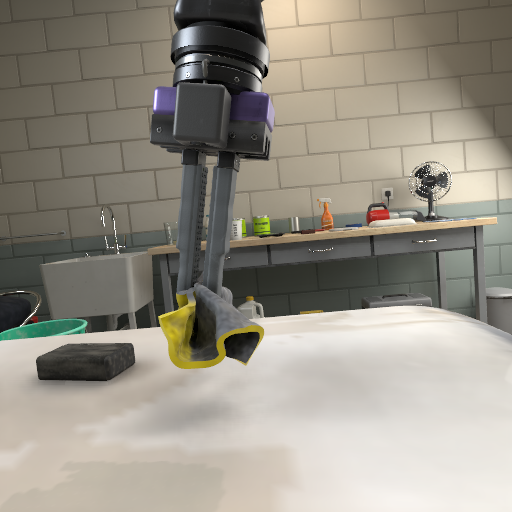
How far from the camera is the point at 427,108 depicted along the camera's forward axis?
2.802 meters

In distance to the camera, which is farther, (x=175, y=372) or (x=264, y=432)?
(x=175, y=372)

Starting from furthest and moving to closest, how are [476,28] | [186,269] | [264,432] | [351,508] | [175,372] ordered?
1. [476,28]
2. [175,372]
3. [186,269]
4. [264,432]
5. [351,508]

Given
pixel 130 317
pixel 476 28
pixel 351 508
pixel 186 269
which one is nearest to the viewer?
pixel 351 508

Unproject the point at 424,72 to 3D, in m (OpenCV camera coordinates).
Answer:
(1.199, -1.306, 2.783)

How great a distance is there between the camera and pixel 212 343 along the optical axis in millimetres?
263

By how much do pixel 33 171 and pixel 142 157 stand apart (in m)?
0.812

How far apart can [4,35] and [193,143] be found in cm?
344.4

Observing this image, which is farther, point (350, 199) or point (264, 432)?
point (350, 199)

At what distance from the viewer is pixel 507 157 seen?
282.3cm

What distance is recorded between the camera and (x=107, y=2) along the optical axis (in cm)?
277.2

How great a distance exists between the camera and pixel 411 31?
2.762 m

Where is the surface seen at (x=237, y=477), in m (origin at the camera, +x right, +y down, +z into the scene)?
(-0.009, 0.113, 0.199)

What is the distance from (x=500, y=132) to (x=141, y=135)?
101.97 inches

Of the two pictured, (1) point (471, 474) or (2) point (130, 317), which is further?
(2) point (130, 317)

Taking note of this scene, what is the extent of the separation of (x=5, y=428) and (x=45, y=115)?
311.5 cm

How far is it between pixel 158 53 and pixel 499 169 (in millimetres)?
2594

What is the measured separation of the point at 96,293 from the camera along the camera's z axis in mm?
2337

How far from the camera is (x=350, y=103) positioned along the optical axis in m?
2.806

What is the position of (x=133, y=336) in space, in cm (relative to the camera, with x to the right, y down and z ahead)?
(-15.7, 10.3, 50.0)

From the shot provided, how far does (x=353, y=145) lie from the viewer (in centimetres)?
282.9

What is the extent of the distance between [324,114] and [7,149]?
2325 millimetres

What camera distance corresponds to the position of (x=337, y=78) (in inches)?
109.98
